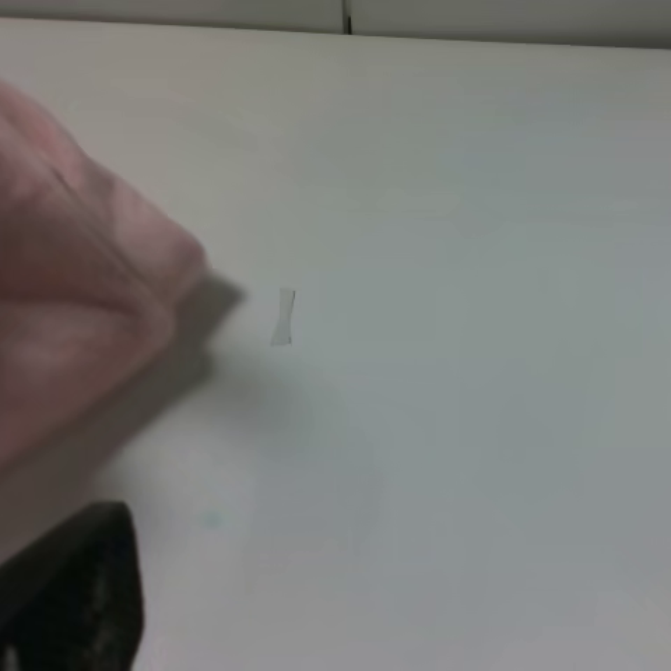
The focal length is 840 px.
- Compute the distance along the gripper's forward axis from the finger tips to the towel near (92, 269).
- 18.2 cm ahead.
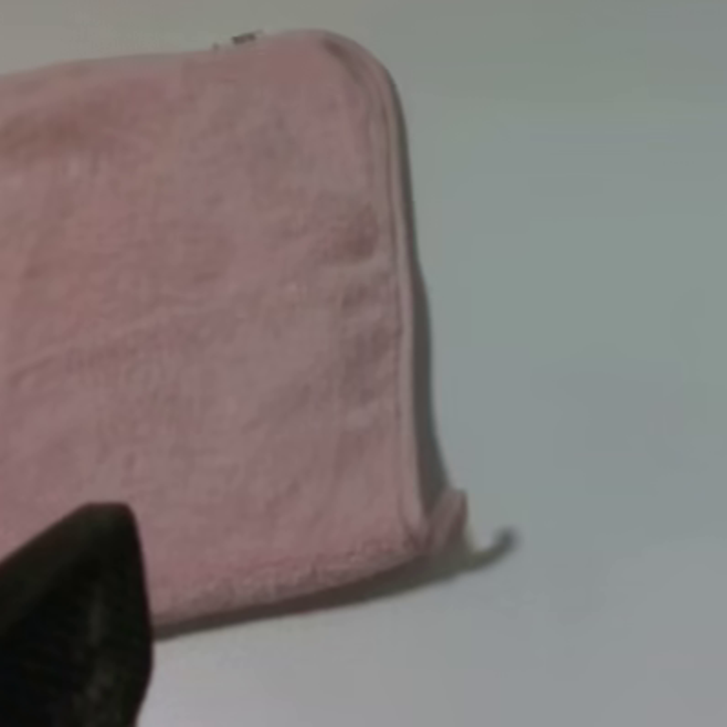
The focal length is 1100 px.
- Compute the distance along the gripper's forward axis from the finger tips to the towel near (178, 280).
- 33.8 cm ahead.
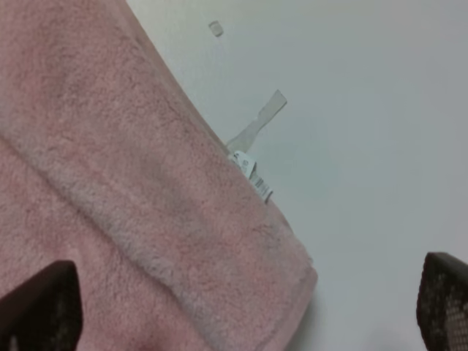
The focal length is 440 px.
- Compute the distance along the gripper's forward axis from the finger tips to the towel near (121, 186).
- 4.6 cm ahead.
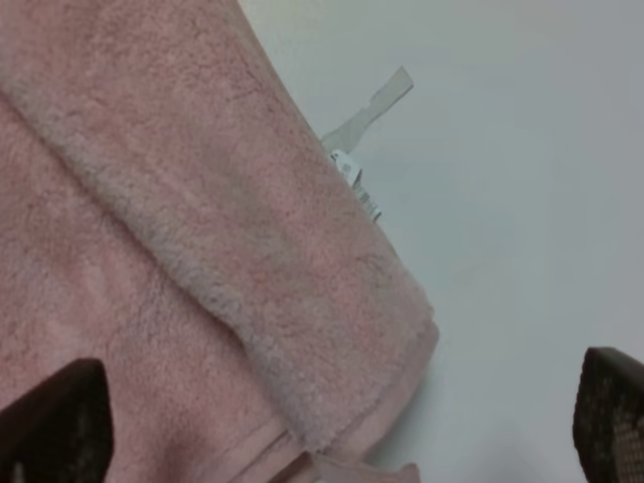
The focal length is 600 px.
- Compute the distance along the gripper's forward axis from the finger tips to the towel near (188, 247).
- 3.4 cm ahead.
